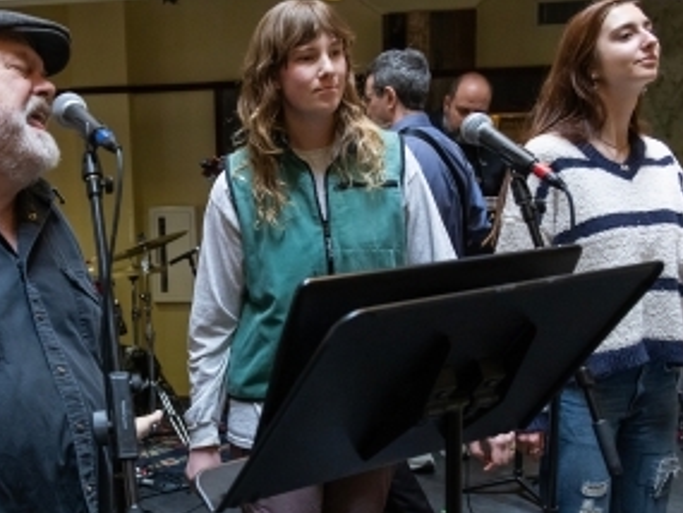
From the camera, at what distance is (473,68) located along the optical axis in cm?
661

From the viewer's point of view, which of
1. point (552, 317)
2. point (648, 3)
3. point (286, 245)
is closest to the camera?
point (552, 317)

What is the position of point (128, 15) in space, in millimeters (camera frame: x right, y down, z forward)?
(-1394, -1571, 6653)

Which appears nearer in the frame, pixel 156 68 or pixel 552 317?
pixel 552 317

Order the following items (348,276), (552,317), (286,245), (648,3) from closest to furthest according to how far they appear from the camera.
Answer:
(348,276) < (552,317) < (286,245) < (648,3)

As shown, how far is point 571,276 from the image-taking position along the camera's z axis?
1345mm

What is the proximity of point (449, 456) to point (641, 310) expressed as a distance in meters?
1.07

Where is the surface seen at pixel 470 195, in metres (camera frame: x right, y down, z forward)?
(0.41, -0.19, 3.48)

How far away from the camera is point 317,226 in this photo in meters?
2.18

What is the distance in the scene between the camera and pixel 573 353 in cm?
153

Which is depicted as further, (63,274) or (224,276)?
(224,276)

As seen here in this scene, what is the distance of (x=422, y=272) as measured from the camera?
1.26m

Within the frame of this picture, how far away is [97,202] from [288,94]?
0.72 metres

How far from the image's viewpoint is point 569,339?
1476mm

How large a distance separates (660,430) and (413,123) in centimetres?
155

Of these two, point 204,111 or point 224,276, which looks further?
point 204,111

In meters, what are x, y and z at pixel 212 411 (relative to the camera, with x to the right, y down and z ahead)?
(-0.28, 0.34, 2.20)

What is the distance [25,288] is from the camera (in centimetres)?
142

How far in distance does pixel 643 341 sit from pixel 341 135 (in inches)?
31.5

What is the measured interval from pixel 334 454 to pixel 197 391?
946mm

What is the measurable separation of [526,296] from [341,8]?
5597 mm

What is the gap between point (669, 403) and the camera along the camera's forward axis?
2.47m

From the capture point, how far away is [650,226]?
7.87ft
